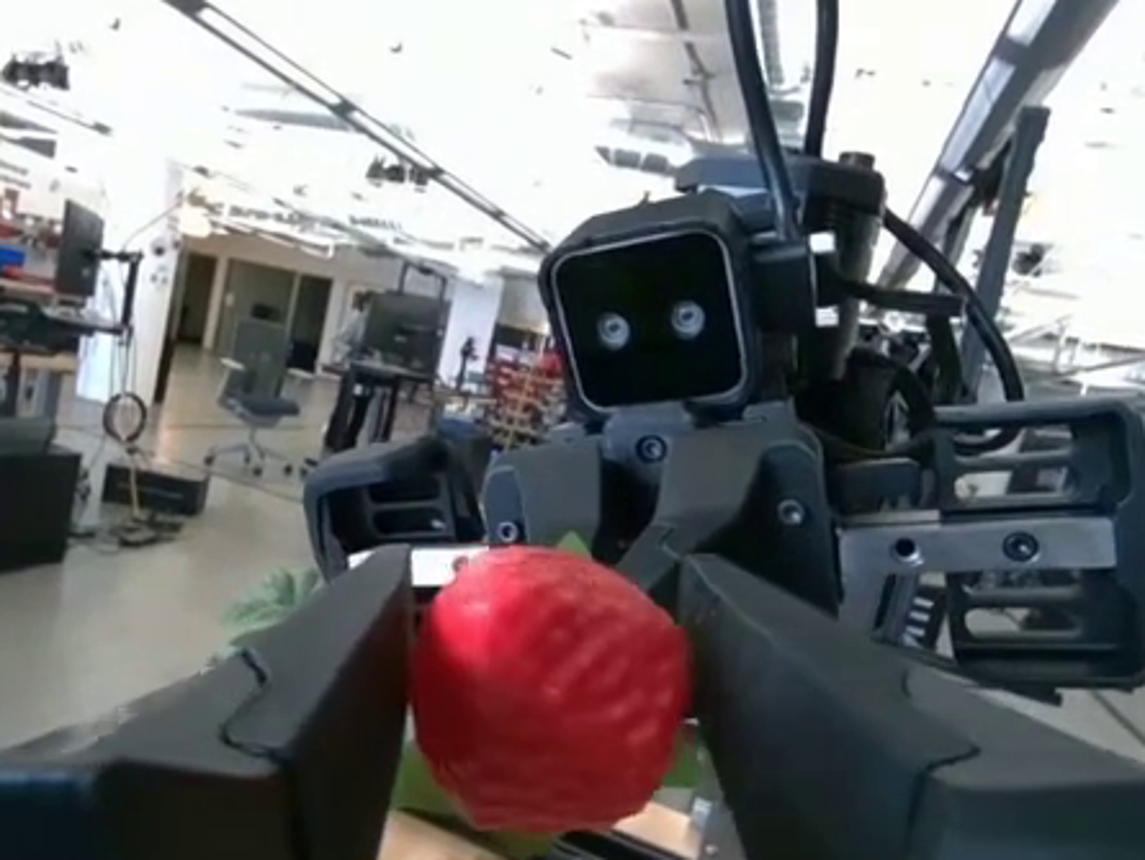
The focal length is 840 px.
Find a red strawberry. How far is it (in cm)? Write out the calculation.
Position in the image: (551, 660)
Endpoints: (544, 833), (557, 552)
Span in pixels = √((557 - 544)² + (833 - 552)²) = 281 px
Physical span ≈ 3.2 cm
Distance from the camera = focal length × physical span / span in pixels = 840 × 3.2 / 281 = 9.6 cm
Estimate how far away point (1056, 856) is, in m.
0.047
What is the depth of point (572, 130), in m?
5.188
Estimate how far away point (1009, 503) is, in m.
0.170
